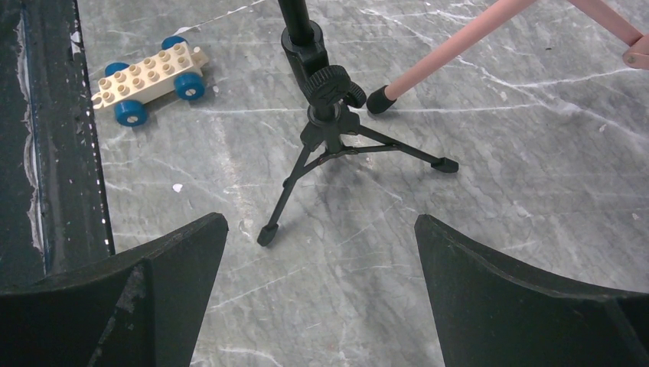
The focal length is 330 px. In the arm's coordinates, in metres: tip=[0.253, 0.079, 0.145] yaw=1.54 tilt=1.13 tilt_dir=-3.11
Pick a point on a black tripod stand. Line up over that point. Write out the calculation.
Black tripod stand: pixel (332, 93)
Spot straight below the gripper: (344, 245)
Error right in the picture ≈ 0.008 m, after correcting for the viewing angle (in raw pixels, the point is left of the landing spot)
Error up in the picture ≈ 0.057 m
Picture right, in the arm's axes = (cos(yaw), sin(yaw)) = (cos(1.54), sin(1.54)) = (0.031, 1.000)
Picture up, in the arm's axes = (-sin(yaw), cos(yaw)) = (-1.000, 0.031)
Move = error right × picture right + error up × picture up = 0.008 × (0.031, 1.000) + 0.057 × (-1.000, 0.031) = (-0.057, 0.010) m
Target = tip + move = (0.253, 0.079) + (-0.057, 0.010) = (0.196, 0.089) m
Distance to move = √((-0.057)² + 0.010²) = 0.058 m
Lined up before the move (within 0.02 m)? 0.058 ≥ 0.02, so no
